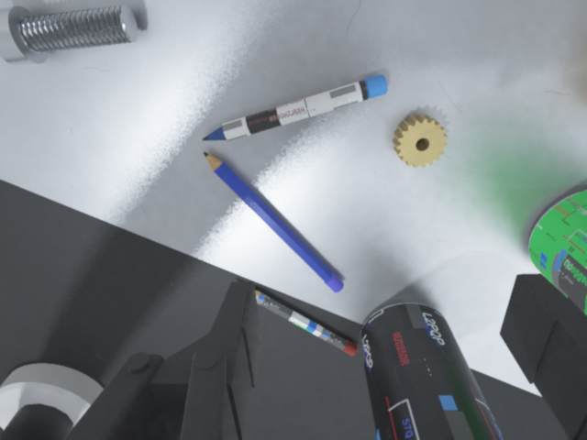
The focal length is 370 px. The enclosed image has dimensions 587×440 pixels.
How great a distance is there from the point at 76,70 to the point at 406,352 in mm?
245

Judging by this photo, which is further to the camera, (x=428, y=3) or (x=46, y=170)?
(x=46, y=170)

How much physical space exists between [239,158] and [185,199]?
45 millimetres

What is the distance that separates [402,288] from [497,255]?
0.066 metres

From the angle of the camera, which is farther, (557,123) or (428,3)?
(557,123)

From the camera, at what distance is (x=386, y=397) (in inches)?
8.34

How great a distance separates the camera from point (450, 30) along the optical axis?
0.182m

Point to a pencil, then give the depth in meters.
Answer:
(273,222), 0.226 meters

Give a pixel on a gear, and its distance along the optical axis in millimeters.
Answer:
(426, 146), 201 millimeters

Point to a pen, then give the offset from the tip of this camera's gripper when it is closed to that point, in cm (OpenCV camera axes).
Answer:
(301, 109), offset (-2.2, -8.4, 8.3)

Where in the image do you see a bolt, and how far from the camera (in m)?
[61,32], 0.168 m

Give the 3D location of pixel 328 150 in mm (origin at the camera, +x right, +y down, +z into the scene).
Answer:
(20, -40, 213)

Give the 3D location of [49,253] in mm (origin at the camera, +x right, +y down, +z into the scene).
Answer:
(-166, 23, 251)

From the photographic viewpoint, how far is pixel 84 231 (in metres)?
0.242

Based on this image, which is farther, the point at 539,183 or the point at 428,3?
the point at 539,183

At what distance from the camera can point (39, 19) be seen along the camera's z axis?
16.8cm

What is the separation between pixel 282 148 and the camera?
0.213 meters

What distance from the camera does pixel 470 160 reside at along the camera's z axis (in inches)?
8.43

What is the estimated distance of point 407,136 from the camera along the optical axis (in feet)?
0.641

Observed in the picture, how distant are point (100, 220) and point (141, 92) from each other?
0.297 feet

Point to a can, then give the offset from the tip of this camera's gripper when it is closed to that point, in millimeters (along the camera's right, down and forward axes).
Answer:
[421,379], offset (46, 63, 98)

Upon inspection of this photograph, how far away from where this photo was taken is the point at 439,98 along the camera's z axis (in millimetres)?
198
